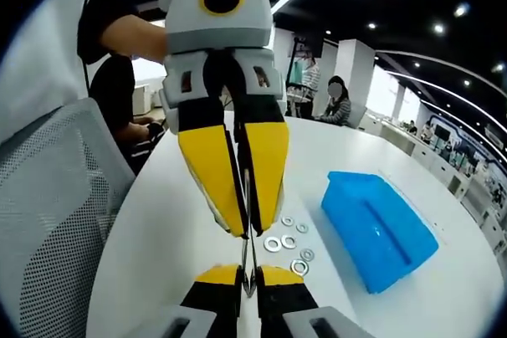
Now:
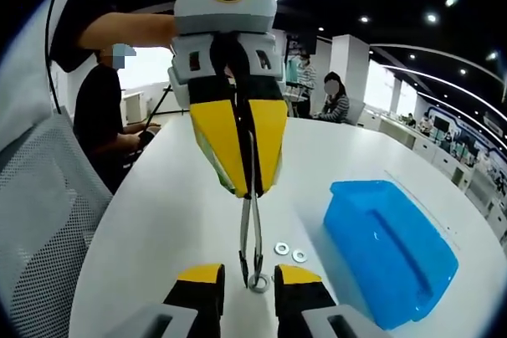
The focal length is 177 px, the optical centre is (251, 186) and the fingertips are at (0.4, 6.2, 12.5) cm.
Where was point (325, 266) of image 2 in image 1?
[323, 239]
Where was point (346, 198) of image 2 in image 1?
[341, 186]
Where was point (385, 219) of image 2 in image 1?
[375, 209]
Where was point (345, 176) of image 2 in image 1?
[341, 168]
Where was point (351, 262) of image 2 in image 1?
[345, 238]
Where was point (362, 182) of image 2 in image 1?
[356, 174]
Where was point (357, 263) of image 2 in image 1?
[350, 239]
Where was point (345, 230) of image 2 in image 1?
[340, 213]
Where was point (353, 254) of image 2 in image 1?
[347, 232]
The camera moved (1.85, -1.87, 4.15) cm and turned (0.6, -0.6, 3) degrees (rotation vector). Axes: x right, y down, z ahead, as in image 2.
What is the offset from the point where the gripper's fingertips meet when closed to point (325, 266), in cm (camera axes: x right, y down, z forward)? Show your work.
In image 1: (323, 239)
Lens distortion: too large to triangulate
Estimated depth ≈ 15.0 cm
Right of the camera ≈ 7.3 cm
Down from the camera ≈ 7.9 cm
From the fingertips = (right, down, depth) − fingertips = (7.3, 7.9, 15.0) − (0.4, 6.2, 12.5) = (6.9, 1.7, 2.5) cm
Between the fingers? no
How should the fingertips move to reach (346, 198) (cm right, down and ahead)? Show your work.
In image 1: (341, 186)
Lens distortion: too large to triangulate
Estimated depth ≈ 15.5 cm
Right of the camera ≈ 9.4 cm
Down from the camera ≈ 1.2 cm
From the fingertips = (right, down, depth) − fingertips = (9.4, 1.2, 15.5) − (0.4, 6.2, 12.5) = (9.0, -5.0, 3.0) cm
Between the fingers? no
